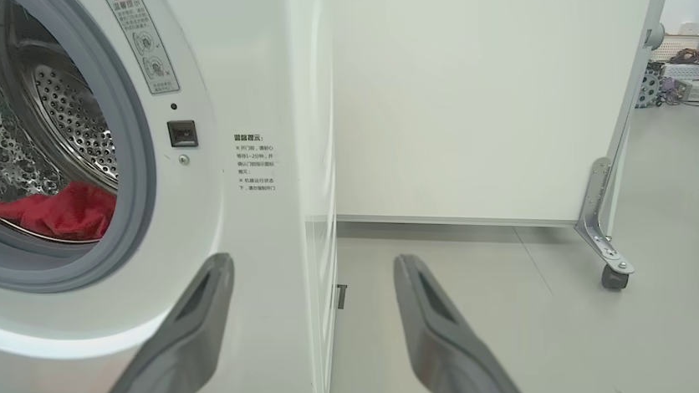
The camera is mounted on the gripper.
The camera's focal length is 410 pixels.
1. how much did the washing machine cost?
i can't tell its price from the photo.
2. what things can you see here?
a front-loading washing machine, red cloth, a white panel on wheels, gripper fingers, pale floor
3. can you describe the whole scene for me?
a white front-loading washing machine is on the left with its drum visible and a red cloth inside. to the right, a white panel on a metal stand with casters stands on a pale, glossy floor. two grey gripper fingers reach in from the bottom of the view.
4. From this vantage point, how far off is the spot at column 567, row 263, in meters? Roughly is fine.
The spot at column 567, row 263 appears at a camera distance of 0.99 m.
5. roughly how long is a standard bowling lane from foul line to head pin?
it's about 60 feet, or a little over 18 metres.
